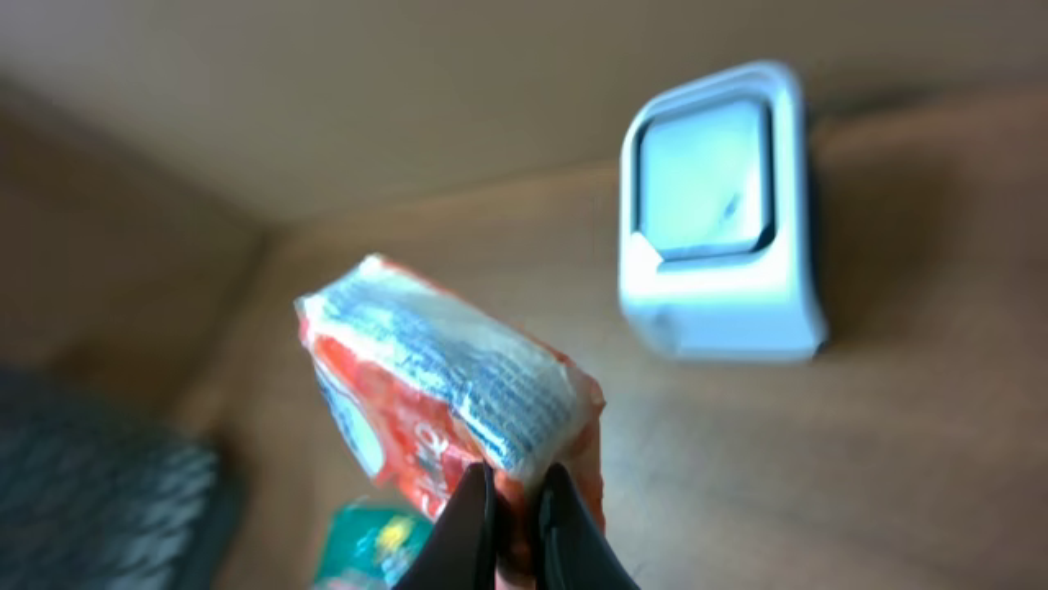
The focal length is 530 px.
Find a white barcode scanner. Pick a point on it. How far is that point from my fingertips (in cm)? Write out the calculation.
Where the fingertips would meet: pixel (518, 488), depth ≈ 9.5 cm
White barcode scanner: pixel (718, 302), depth ≈ 24.5 cm
Ahead = object depth - fingertip depth = 24.5 - 9.5 = 15.0 cm
Right of the fingertips ≈ 9.2 cm
Down from the fingertips ≈ -3.1 cm
Straight-line distance = √(ahead² + right² + down²) = √(15.0² + 9.2² + (-3.1)²) = 17.9 cm
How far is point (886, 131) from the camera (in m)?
0.28
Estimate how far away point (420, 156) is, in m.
0.52
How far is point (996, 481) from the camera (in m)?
0.20
